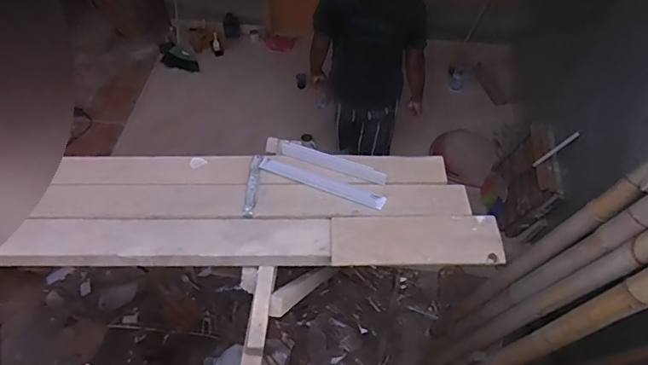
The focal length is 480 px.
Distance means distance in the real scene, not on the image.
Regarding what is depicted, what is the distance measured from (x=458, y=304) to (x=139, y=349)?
4.970ft

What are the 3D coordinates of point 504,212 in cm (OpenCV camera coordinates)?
(96.1, 16.1, 255.4)

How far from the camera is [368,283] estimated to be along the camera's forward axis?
2432mm

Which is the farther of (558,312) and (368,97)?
(368,97)

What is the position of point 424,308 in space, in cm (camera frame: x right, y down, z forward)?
(50.4, 63.3, 241.1)

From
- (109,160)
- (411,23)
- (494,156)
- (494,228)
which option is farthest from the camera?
(494,156)

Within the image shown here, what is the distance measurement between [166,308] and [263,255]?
1.306m

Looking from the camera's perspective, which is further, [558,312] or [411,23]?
[411,23]

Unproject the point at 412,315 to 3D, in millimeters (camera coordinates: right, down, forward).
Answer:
(445, 674, 2419)

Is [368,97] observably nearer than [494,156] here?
Yes

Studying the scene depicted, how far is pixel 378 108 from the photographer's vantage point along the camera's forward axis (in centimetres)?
230.0

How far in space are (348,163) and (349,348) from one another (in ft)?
3.523

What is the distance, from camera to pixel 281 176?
4.540ft

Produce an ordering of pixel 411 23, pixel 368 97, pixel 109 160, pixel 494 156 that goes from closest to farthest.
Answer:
pixel 109 160 → pixel 411 23 → pixel 368 97 → pixel 494 156

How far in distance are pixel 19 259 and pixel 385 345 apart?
1446 mm

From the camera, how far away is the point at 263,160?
141.2cm

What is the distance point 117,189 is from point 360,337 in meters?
1.359

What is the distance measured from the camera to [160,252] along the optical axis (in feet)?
4.066

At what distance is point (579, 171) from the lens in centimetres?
216.2

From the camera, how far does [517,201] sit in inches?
97.51

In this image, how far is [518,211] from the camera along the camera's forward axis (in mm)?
2477

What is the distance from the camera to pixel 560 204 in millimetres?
2237

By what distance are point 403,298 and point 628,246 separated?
4.244 ft
